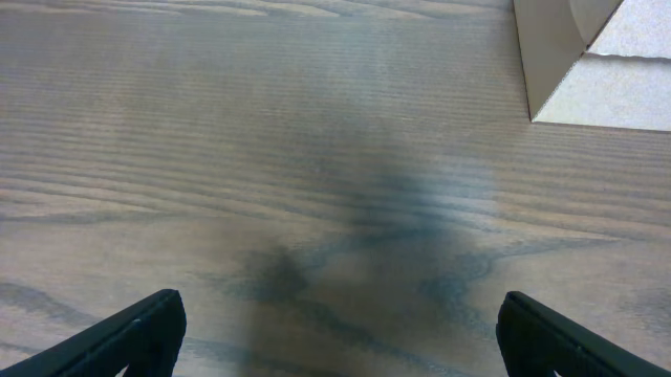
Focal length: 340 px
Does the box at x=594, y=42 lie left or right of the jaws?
Hmm, right.
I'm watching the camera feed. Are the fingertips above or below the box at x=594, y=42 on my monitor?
The fingertips appear below the box at x=594, y=42 in the camera image.
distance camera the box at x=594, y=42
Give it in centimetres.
Estimated at 16.4cm.
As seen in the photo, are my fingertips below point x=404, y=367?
No.
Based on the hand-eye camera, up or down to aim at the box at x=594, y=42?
Camera frame says up.
